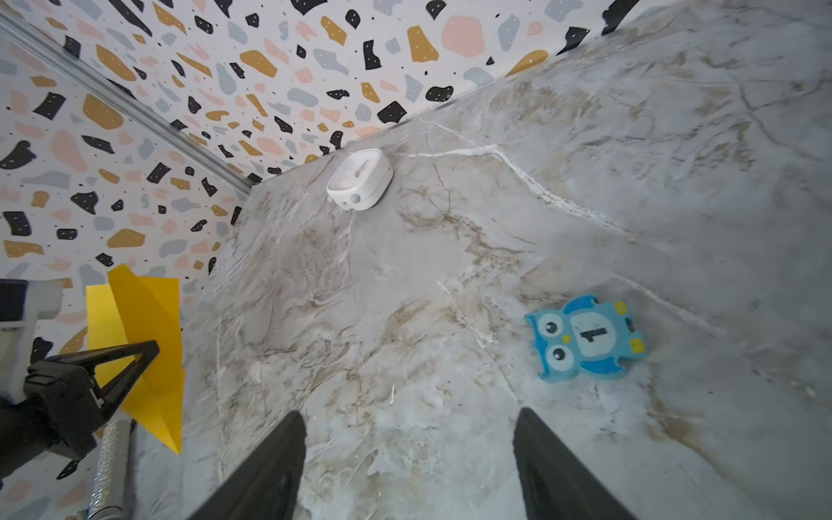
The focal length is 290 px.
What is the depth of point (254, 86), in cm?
55.5
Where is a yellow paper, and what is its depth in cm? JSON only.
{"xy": [131, 307], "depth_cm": 34.0}
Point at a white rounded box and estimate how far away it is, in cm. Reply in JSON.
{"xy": [362, 177], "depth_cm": 41.1}
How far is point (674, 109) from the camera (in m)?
0.258
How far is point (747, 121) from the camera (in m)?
0.224
